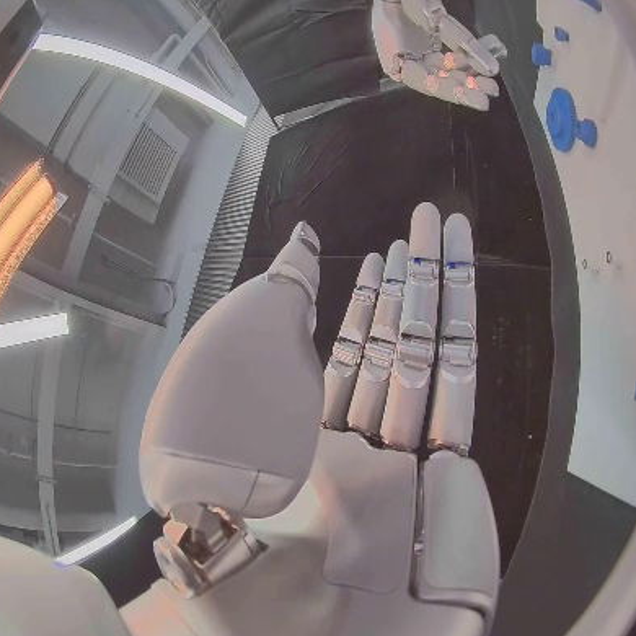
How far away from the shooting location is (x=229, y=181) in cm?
157.0

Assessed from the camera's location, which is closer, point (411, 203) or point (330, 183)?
point (411, 203)

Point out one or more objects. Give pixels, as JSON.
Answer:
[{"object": "gear", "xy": [566, 119]}, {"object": "flat palm", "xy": [395, 379]}]

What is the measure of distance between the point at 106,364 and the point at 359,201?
202.2 cm

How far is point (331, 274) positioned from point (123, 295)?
1.874m

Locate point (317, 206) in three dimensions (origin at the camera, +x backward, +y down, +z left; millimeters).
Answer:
(-989, -424, 0)

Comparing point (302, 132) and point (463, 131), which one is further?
point (302, 132)

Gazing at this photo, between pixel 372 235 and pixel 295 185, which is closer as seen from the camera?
pixel 372 235

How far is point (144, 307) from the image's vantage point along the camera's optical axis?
1582 mm

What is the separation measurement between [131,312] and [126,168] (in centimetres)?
100.7

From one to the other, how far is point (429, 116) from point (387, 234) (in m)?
0.513

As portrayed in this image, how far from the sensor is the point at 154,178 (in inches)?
58.36

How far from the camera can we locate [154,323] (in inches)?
58.77

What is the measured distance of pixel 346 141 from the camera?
3.171 ft

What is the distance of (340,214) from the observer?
0.914 meters

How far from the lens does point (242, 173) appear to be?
58.84 inches

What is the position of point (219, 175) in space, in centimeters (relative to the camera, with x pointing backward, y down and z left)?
(-165.0, -101.0, 86.2)

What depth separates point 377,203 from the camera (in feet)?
2.707
